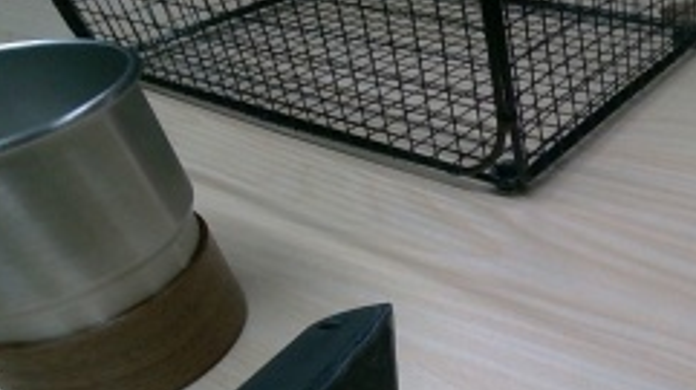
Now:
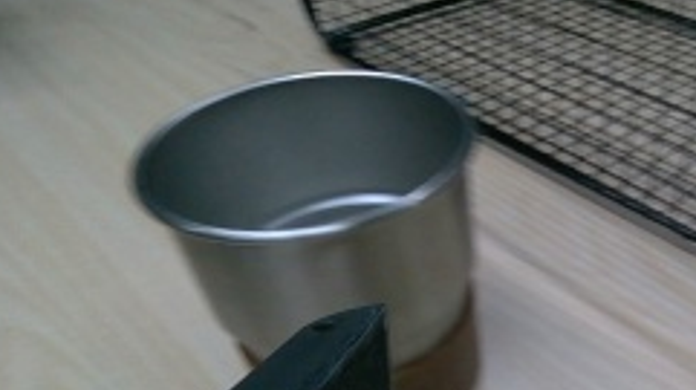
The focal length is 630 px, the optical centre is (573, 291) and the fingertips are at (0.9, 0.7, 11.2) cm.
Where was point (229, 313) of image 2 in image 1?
out of view
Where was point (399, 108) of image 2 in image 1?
[78, 72]
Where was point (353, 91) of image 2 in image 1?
[33, 65]
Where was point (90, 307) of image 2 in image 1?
out of view
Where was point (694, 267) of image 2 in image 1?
[464, 198]
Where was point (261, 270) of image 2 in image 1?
out of view
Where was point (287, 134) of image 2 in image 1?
out of view
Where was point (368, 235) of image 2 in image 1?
[27, 162]
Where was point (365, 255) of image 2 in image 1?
[45, 190]
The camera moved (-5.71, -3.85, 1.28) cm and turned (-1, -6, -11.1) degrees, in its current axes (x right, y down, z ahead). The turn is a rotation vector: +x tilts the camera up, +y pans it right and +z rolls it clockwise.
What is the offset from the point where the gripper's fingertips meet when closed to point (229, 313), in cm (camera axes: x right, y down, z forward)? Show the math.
Same point in image 1: out of view, so can't triangulate
Estimated depth ≈ 14.6 cm
Right of the camera = (x - centre x) × depth / focal length = (229 - 573) × 14.6 / 630 = -8.0 cm
Down from the camera = (y - centre y) × depth / focal length = (313 - 291) × 14.6 / 630 = 0.5 cm
Offset = (right, down, depth) - fingertips = (-8.0, 0.5, 14.6) - (0.9, 0.7, 11.2) = (-8.9, -0.2, 3.4) cm
Between the fingers? no
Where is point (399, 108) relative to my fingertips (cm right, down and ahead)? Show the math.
Same point in image 1: (78, 72)
Lens distortion: small
Without the rotation = (78, 72) rotated by (1, 6, 11.1) degrees = (221, -5)
Shift in x = 221 - 399 = -178 px
Pixels from centre = 221 - 573 = -352 px
Depth = (focal length × move right - pixels from centre × move ahead) / shift = (630 × (-5.71) - (-352) × 1.28) / (-178) = (-3597.3 - (-450.56)) / (-178) = -3146.74 / (-178) = 17.7 cm
Right of the camera = (x - centre x) × depth / focal length = (399 - 573) × 17.7 / 630 = -4.9 cm
Down from the camera = (y - centre y) × depth / focal length = (108 - 291) × 17.7 / 630 = -5.1 cm
Offset = (right, down, depth) - fingertips = (-4.9, -5.1, 17.7) - (0.9, 0.7, 11.2) = (-5.8, -5.8, 6.5) cm
Between the fingers? no
